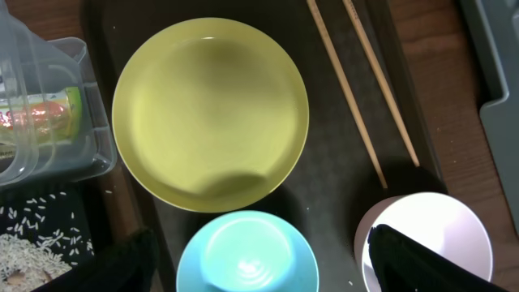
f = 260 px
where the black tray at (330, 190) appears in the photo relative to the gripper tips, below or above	above
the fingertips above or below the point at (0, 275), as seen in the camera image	above
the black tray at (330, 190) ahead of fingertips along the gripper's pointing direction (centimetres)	15.1
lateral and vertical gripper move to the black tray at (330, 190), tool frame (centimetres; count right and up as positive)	(7.1, -8.6)
